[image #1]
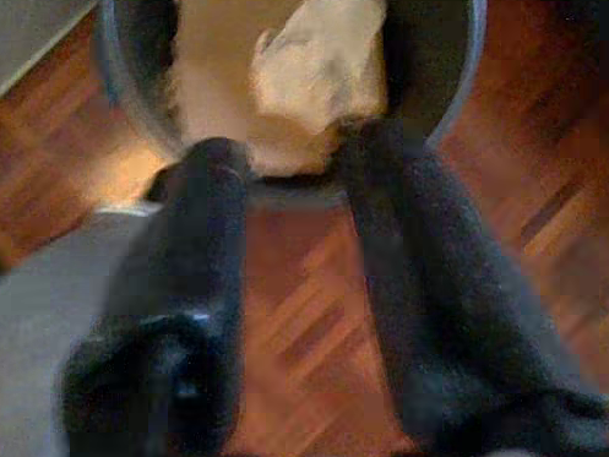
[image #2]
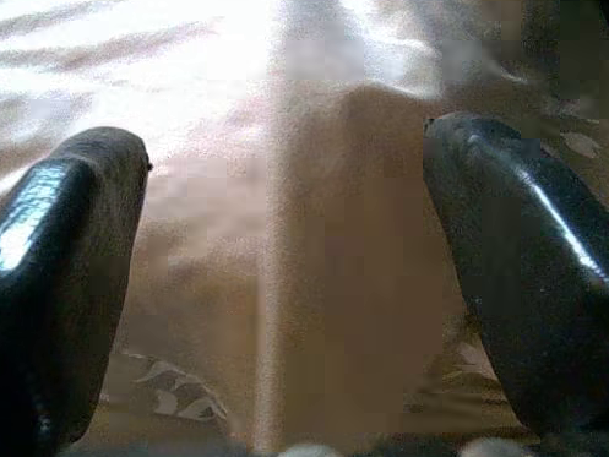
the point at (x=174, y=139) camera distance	175 mm
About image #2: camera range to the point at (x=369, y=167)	159 mm
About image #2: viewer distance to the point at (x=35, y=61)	208 mm
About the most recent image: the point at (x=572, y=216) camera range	62 mm
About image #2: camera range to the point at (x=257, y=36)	195 mm
